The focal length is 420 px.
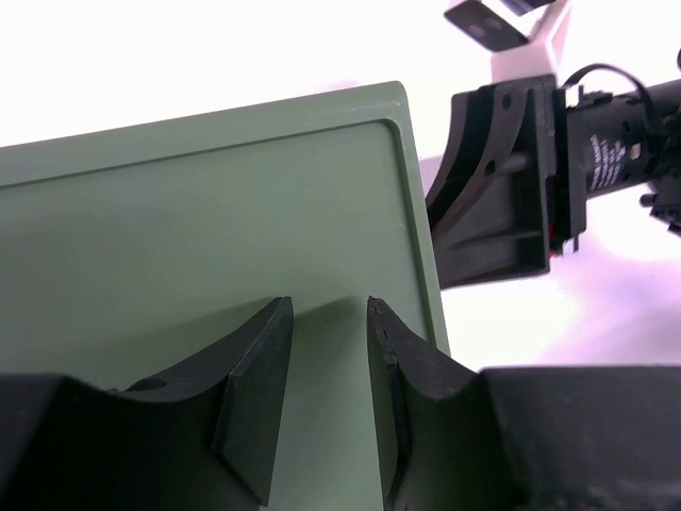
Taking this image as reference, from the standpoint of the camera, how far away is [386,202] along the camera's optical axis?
0.500 feet

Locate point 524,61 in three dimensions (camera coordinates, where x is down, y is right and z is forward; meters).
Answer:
(-0.101, 0.093, 0.214)

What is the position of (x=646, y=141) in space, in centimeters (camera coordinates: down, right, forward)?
(-6.1, 16.2, 22.1)

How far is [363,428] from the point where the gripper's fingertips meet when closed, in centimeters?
5.2

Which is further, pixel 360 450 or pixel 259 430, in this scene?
pixel 360 450

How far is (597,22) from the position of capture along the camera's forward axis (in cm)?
39.7

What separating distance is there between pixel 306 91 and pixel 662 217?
0.907ft

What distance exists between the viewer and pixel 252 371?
9.3cm

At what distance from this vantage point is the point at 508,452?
0.115ft

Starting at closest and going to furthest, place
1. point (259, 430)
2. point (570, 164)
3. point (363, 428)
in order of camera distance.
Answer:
point (259, 430) → point (363, 428) → point (570, 164)

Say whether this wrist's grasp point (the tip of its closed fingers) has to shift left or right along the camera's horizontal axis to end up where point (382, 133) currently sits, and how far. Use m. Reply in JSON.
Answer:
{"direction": "right", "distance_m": 0.020}

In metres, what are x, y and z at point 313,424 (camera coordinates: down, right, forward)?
(0.064, -0.012, 0.157)

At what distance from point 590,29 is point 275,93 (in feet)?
1.015

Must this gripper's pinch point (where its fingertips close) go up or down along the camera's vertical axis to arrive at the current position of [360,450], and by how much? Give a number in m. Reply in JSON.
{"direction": "down", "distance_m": 0.058}

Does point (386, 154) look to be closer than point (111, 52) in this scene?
Yes

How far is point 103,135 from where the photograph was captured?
12.8cm

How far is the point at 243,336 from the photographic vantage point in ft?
0.342

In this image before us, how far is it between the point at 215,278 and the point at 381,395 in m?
0.070

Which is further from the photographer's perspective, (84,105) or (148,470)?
(84,105)

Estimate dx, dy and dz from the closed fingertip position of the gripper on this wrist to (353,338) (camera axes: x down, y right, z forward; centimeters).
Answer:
(1.2, 1.0, 0.8)

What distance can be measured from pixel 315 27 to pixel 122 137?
268 millimetres

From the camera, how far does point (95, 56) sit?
0.314 metres

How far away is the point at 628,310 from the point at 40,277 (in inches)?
20.14

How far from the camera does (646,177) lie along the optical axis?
23.3cm

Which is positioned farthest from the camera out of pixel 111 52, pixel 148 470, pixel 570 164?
pixel 111 52

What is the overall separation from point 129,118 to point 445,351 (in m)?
0.300

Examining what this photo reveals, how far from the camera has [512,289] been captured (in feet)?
1.351
